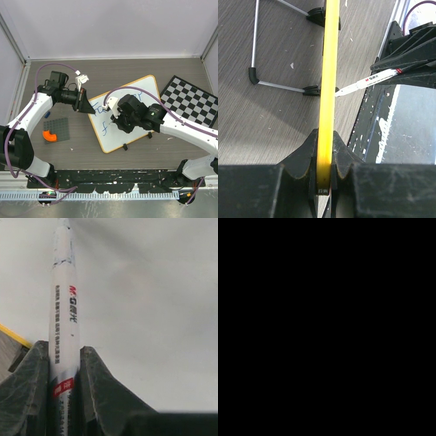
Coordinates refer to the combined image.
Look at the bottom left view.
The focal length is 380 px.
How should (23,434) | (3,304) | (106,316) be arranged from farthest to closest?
(3,304) → (106,316) → (23,434)

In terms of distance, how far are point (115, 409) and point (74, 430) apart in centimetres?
2.5

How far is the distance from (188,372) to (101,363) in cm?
11.5

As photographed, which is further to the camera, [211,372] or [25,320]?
[25,320]

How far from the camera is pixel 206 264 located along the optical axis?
0.153 m

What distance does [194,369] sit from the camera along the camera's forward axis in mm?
219

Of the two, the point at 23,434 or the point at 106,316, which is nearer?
the point at 23,434

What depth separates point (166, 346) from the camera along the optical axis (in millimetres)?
211

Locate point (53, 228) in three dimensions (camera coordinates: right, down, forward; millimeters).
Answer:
(-25, -45, 166)

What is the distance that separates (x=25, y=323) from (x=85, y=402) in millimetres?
170

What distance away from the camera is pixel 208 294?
0.543ft

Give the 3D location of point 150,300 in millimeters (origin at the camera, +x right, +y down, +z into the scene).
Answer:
(19, -13, 182)

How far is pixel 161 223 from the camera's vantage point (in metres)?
0.144

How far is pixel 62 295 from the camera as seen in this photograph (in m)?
0.131

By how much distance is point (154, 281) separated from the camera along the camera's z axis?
17.1 centimetres

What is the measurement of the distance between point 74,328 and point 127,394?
0.126ft

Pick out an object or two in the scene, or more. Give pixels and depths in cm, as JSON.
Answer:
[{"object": "white marker", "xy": [64, 290], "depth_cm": 13.2}, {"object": "board", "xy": [194, 268], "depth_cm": 15.6}]

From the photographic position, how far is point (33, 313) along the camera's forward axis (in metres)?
0.237
